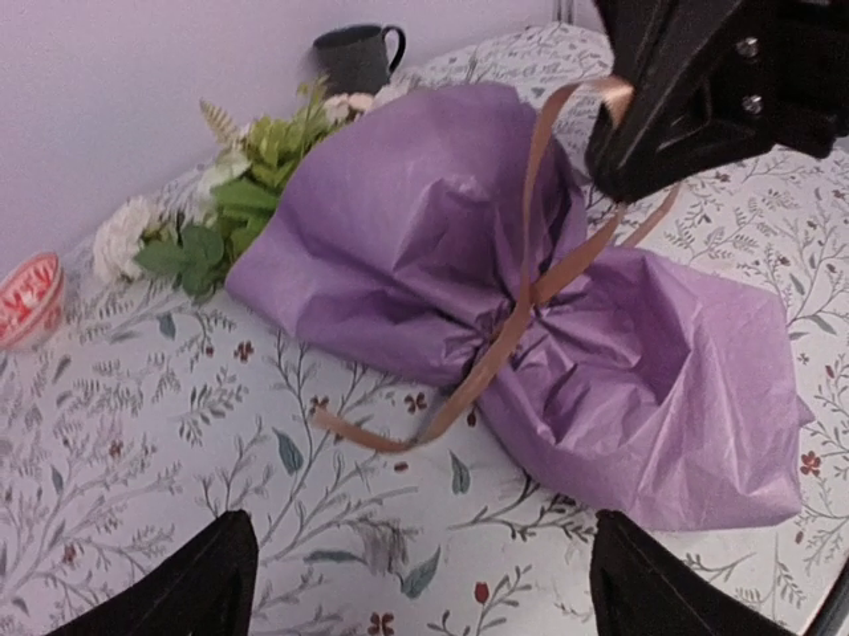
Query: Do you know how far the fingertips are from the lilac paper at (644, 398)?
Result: ~12.8 centimetres.
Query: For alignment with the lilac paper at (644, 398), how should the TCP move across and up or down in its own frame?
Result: Right 9.6 centimetres, then down 2.3 centimetres.
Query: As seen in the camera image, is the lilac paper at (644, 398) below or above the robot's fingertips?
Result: Above.
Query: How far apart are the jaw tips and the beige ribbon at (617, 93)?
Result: ~12.0 centimetres.
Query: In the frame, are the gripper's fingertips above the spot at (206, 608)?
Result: Yes.
